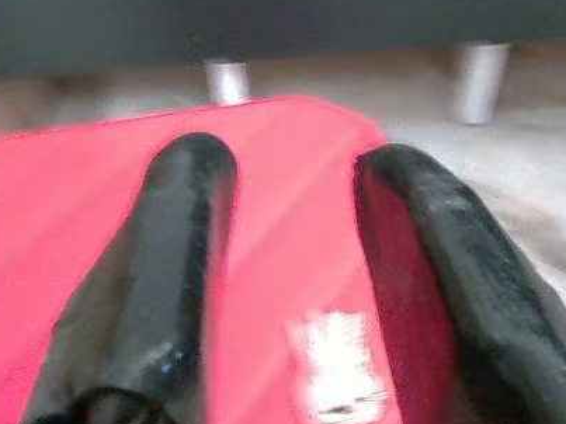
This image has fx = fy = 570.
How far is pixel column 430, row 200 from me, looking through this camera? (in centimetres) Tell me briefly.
Somewhere near 7.0 centimetres.
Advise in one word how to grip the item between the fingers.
Gently
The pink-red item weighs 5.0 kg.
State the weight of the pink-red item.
5.0 kg
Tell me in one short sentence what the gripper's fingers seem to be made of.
They seem to be made of black rubber or plastic.
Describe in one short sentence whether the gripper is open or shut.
The gripper is open, with a wide gap between its fingers.
